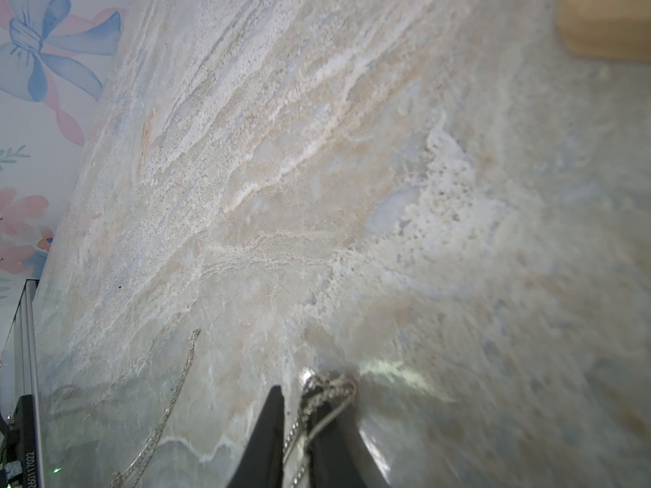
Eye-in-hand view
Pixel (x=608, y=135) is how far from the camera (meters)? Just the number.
0.071
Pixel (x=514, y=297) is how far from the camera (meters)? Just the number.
0.075
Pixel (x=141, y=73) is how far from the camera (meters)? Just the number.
0.260
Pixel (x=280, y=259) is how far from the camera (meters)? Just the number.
0.120
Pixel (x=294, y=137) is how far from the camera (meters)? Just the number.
0.128
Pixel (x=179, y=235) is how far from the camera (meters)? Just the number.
0.171
